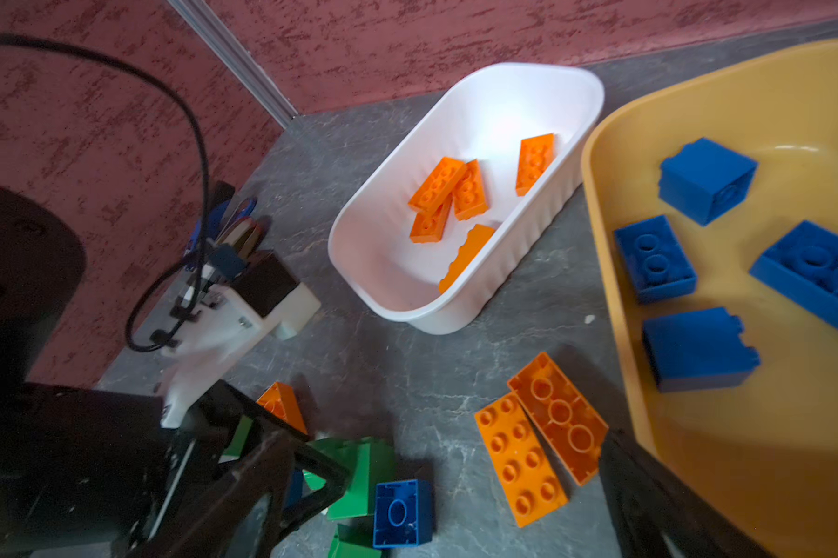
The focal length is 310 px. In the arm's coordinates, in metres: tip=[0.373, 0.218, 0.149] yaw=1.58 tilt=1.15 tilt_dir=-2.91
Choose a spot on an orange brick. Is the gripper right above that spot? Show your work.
Orange brick: at (535, 494)
Spot straight below the gripper: (531, 480)
Offset right in the picture ~ 0.001 m
Offset up in the picture ~ -0.006 m
Picture right, in the arm's axes = (cos(yaw), sin(yaw)) = (cos(1.58), sin(1.58)) = (-0.009, 1.000)
Picture up, in the arm's axes = (-sin(yaw), cos(yaw)) = (-1.000, -0.009)
Move = offset right * picture right + offset up * picture up = 0.001 * (-0.009, 1.000) + (-0.006) * (-1.000, -0.009) = (0.006, 0.001) m
New position = tip + move = (0.373, 0.218) + (0.006, 0.001) = (0.379, 0.219) m
Distance to move = sqrt(0.006**2 + 0.001**2) = 0.006 m
Lined up (within 0.02 m)? 0.006 < 0.02, so yes
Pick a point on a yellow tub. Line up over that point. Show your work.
Yellow tub: at (780, 446)
Spot straight below the gripper: (531, 480)
Offset right in the picture ~ 0.122 m
Offset up in the picture ~ 0.010 m
Picture right, in the arm's axes = (cos(yaw), sin(yaw)) = (cos(1.58), sin(1.58)) = (-0.009, 1.000)
Picture up, in the arm's axes = (-sin(yaw), cos(yaw)) = (-1.000, -0.009)
Move = offset right * picture right + offset up * picture up = 0.122 * (-0.009, 1.000) + 0.010 * (-1.000, -0.009) = (-0.011, 0.122) m
New position = tip + move = (0.373, 0.218) + (-0.011, 0.122) = (0.362, 0.340) m
Distance to move = sqrt((-0.011)**2 + 0.122**2) = 0.122 m
Lined up to begin with (within 0.02 m)? 0.122 >= 0.02, so no
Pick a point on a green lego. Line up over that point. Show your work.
Green lego: at (368, 456)
Spot straight below the gripper: (531, 480)
Offset right in the picture ~ -0.103 m
Offset up in the picture ~ 0.016 m
Picture right, in the arm's axes = (cos(yaw), sin(yaw)) = (cos(1.58), sin(1.58)) = (-0.009, 1.000)
Picture up, in the arm's axes = (-sin(yaw), cos(yaw)) = (-1.000, -0.009)
Move = offset right * picture right + offset up * picture up = -0.103 * (-0.009, 1.000) + 0.016 * (-1.000, -0.009) = (-0.015, -0.103) m
New position = tip + move = (0.373, 0.218) + (-0.015, -0.103) = (0.358, 0.115) m
Distance to move = sqrt((-0.015)**2 + (-0.103)**2) = 0.104 m
Lined up to begin with (within 0.02 m)? 0.104 >= 0.02, so no
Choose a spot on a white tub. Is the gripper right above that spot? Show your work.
White tub: at (507, 103)
Spot straight below the gripper: (531, 480)
Offset right in the picture ~ 0.037 m (measured in the arm's xy plane; from this camera angle, the point appears left of the landing spot)
Offset up in the picture ~ 0.309 m
Picture right, in the arm's axes = (cos(yaw), sin(yaw)) = (cos(1.58), sin(1.58)) = (-0.009, 1.000)
Picture up, in the arm's axes = (-sin(yaw), cos(yaw)) = (-1.000, -0.009)
Move = offset right * picture right + offset up * picture up = 0.037 * (-0.009, 1.000) + 0.309 * (-1.000, -0.009) = (-0.309, 0.034) m
New position = tip + move = (0.373, 0.218) + (-0.309, 0.034) = (0.064, 0.252) m
Distance to move = sqrt((-0.309)**2 + 0.034**2) = 0.311 m
Lined up (within 0.02 m)? 0.311 >= 0.02, so no
